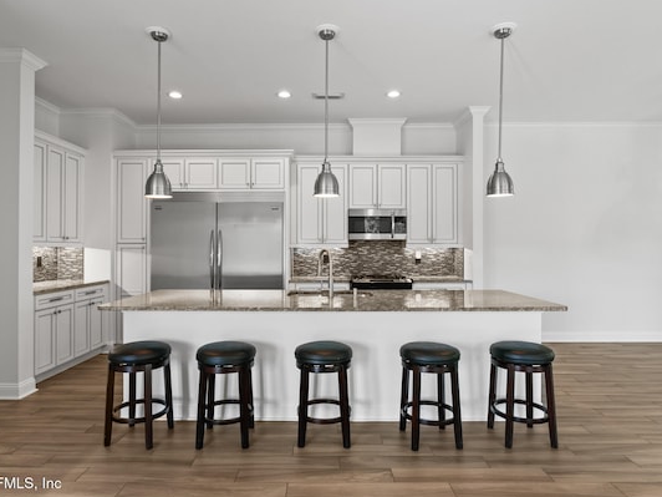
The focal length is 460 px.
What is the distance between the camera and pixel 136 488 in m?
2.45

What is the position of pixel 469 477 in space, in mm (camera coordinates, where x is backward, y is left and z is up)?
(-2601, -771, -1274)

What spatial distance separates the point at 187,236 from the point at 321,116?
87.1 inches

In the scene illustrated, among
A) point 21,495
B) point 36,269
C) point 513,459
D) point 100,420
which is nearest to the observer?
point 21,495

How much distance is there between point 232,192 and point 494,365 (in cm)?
370

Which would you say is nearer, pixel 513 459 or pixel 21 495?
pixel 21 495

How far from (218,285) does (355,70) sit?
2.83 m

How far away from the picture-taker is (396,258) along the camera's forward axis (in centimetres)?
617

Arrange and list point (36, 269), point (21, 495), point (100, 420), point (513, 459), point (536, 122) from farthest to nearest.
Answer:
point (536, 122)
point (36, 269)
point (100, 420)
point (513, 459)
point (21, 495)

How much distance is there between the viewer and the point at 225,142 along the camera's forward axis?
6158 mm

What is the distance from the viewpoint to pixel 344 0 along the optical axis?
3.01 meters

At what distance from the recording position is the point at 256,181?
5625mm

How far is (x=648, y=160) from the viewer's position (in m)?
6.07

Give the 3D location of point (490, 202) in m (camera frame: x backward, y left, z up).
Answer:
(-6.06, -2.09, 0.60)

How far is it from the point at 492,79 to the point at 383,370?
298cm

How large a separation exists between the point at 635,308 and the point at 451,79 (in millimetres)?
4059

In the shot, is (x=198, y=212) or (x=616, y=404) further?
(x=198, y=212)

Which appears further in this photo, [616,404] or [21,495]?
[616,404]

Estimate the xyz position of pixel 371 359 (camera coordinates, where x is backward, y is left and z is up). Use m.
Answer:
(-3.38, -0.29, -0.81)

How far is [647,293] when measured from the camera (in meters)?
6.10

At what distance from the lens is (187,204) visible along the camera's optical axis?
546 centimetres

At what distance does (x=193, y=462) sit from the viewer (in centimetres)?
273

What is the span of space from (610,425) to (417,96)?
350cm
